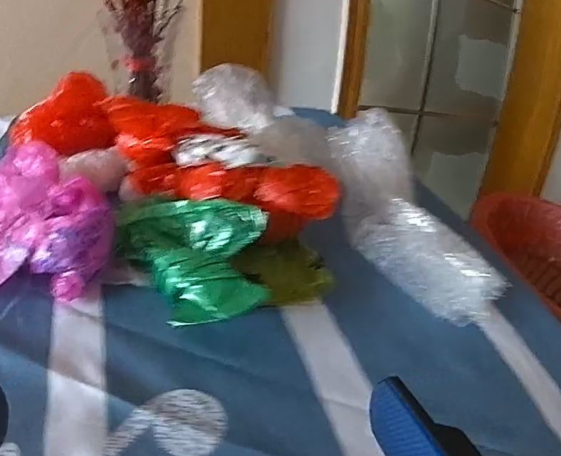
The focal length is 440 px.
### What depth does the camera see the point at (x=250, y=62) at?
95.8 centimetres.

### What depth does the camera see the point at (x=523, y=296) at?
30.6 centimetres.

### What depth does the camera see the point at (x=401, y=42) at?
138.6 centimetres.

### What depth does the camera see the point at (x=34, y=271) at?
22.2 centimetres.

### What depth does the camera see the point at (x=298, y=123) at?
36.8 centimetres.

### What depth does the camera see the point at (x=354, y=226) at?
32.7 centimetres.

